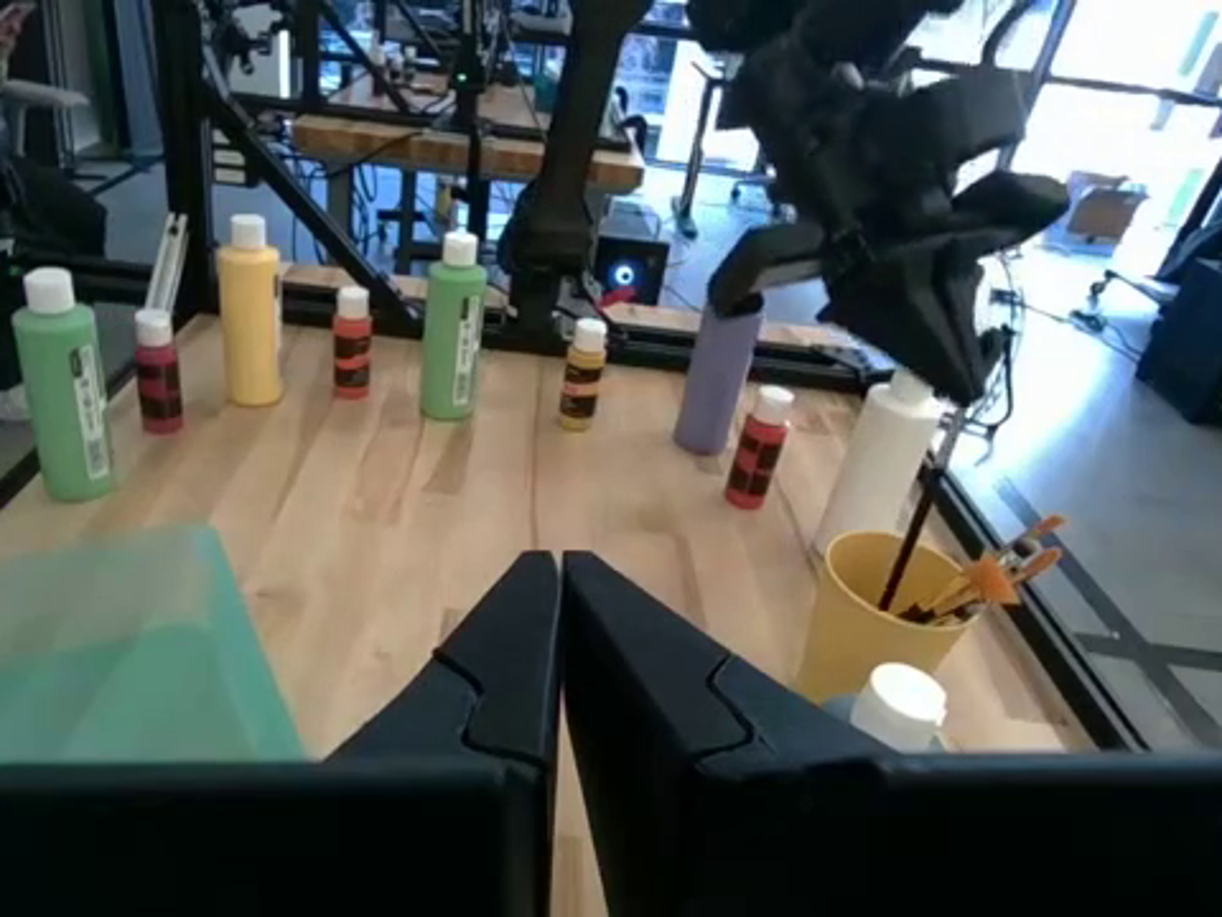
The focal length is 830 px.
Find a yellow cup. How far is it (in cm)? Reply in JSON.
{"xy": [861, 638], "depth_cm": 43.2}
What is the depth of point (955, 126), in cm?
34.1
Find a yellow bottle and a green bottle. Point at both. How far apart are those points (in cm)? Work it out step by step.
Yellow bottle: at (250, 278), depth ≈ 67.1 cm
Green bottle: at (57, 340), depth ≈ 53.5 cm
Gap across the image ≈ 11.0 cm
Depth gap = 67.1 − 53.5 = 13.6 cm
Distance = √(gap across the image² + depth gap²) = √(11.0² + 13.6²) = 17.5 cm
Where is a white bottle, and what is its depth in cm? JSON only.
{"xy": [899, 416], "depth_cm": 55.7}
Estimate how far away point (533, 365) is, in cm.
87.0
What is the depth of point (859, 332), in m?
0.399
